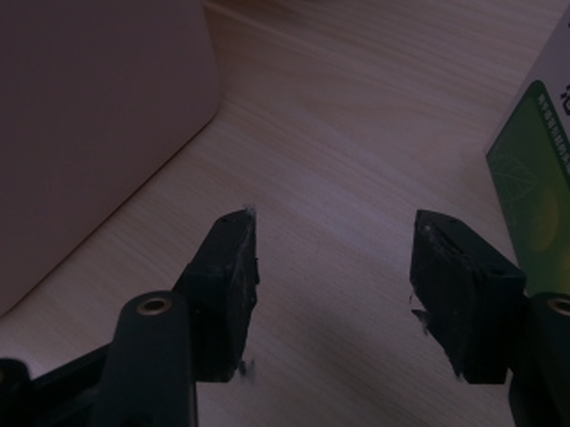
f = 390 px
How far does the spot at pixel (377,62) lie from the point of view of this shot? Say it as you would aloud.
twenty centimetres
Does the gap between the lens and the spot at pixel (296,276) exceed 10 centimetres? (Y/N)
Y
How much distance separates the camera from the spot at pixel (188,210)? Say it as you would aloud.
sixteen centimetres
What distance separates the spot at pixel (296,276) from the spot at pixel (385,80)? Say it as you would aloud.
eleven centimetres
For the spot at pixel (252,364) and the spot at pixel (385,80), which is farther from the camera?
the spot at pixel (385,80)
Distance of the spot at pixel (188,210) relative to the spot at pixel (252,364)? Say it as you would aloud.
seven centimetres
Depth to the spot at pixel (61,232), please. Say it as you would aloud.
fifteen centimetres
